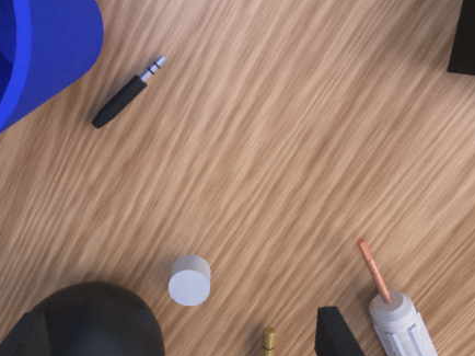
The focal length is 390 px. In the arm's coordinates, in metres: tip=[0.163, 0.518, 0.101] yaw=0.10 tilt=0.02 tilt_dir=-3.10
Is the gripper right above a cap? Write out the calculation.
Cap: pixel (189, 280)
Spot straight below the gripper: (193, 244)
Error right in the picture ≈ -0.001 m
Error up in the picture ≈ -0.012 m
Picture right, in the arm's axes = (cos(yaw), sin(yaw)) = (cos(0.10), sin(0.10)) = (0.995, 0.100)
Picture up, in the arm's axes = (-sin(yaw), cos(yaw)) = (-0.100, 0.995)
Move = error right × picture right + error up × picture up = -0.001 × (0.995, 0.100) + (-0.012) × (-0.100, 0.995) = (0.000, -0.012) m
New position = tip + move = (0.163, 0.518) + (0.000, -0.012) = (0.163, 0.506) m
Length of the move = √(0.000² + (-0.012)²) = 0.012 m
Lined up (within 0.02 m)? 0.012 < 0.02, so yes
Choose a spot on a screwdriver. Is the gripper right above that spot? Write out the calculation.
Screwdriver: pixel (406, 342)
Spot straight below the gripper: (193, 244)
Error right in the picture ≈ 0.101 m
Error up in the picture ≈ -0.041 m
Picture right, in the arm's axes = (cos(yaw), sin(yaw)) = (cos(0.10), sin(0.10)) = (0.995, 0.100)
Picture up, in the arm's axes = (-sin(yaw), cos(yaw)) = (-0.100, 0.995)
Move = error right × picture right + error up × picture up = 0.101 × (0.995, 0.100) + (-0.041) × (-0.100, 0.995) = (0.105, -0.031) m
New position = tip + move = (0.163, 0.518) + (0.105, -0.031) = (0.268, 0.487) m
Length of the move = √(0.105² + (-0.031)²) = 0.109 m
Lined up (within 0.02 m)? 0.109 ≥ 0.02, so no
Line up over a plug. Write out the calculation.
Plug: pixel (126, 94)
Spot straight below the gripper: (193, 244)
Error right in the picture ≈ -0.026 m
Error up in the picture ≈ 0.073 m
Picture right, in the arm's axes = (cos(yaw), sin(yaw)) = (cos(0.10), sin(0.10)) = (0.995, 0.100)
Picture up, in the arm's axes = (-sin(yaw), cos(yaw)) = (-0.100, 0.995)
Move = error right × picture right + error up × picture up = -0.026 × (0.995, 0.100) + 0.073 × (-0.100, 0.995) = (-0.033, 0.070) m
New position = tip + move = (0.163, 0.518) + (-0.033, 0.070) = (0.130, 0.588) m
Length of the move = √((-0.033)² + 0.070²) = 0.077 m
Already lined up (within 0.02 m)? 0.077 ≥ 0.02, so no
